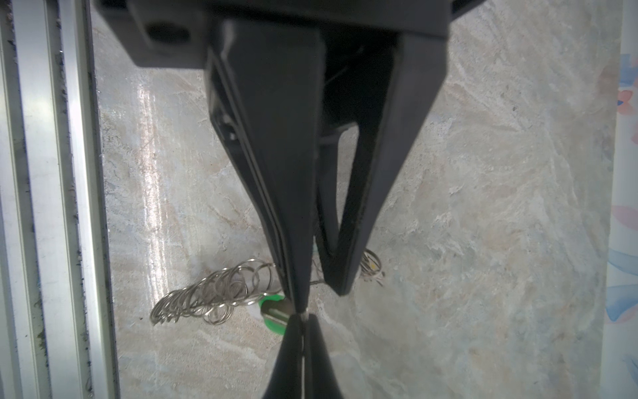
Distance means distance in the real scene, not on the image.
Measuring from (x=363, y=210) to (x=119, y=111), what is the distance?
0.741ft

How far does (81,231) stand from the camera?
192 millimetres

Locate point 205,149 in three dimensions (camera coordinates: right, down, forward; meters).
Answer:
(-0.090, -0.044, 0.210)

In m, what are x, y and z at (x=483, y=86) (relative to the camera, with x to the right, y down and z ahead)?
(0.234, -0.136, 0.288)

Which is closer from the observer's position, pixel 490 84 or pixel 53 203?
pixel 53 203

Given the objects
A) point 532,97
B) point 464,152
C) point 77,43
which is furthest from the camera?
point 532,97

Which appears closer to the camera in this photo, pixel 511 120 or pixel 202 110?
pixel 202 110

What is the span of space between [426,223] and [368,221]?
0.803 ft

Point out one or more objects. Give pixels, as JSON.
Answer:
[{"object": "keyring", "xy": [207, 292]}]

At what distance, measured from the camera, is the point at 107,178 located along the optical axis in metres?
0.19

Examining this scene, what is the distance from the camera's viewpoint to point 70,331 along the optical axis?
0.19 meters

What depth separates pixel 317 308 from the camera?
247 millimetres

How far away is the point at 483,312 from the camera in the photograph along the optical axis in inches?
12.21

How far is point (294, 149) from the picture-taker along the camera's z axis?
53 millimetres

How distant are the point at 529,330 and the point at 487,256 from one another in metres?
0.14

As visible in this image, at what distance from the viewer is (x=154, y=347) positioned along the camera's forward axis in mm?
209

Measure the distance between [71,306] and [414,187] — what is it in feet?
1.17

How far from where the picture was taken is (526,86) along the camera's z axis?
0.31 m
